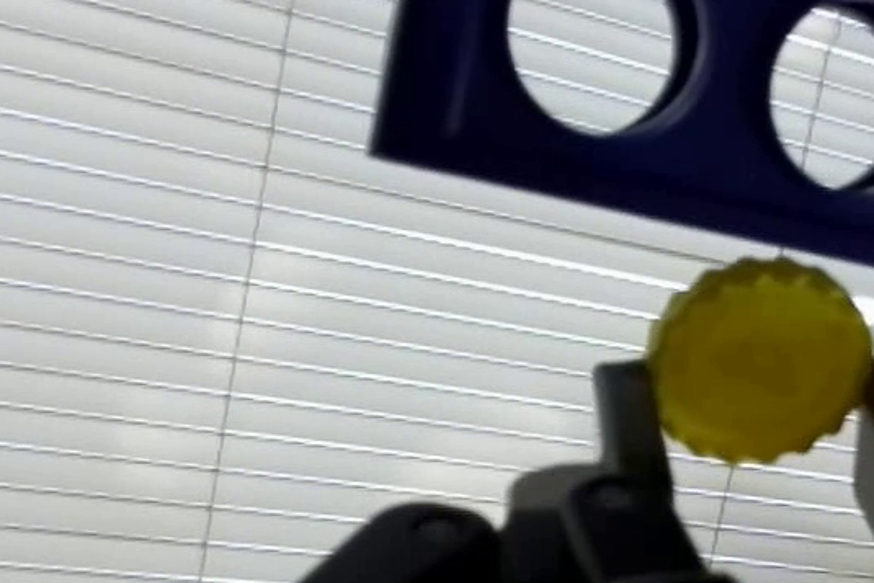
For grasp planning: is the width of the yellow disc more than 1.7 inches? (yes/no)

no

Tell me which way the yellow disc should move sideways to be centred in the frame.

left

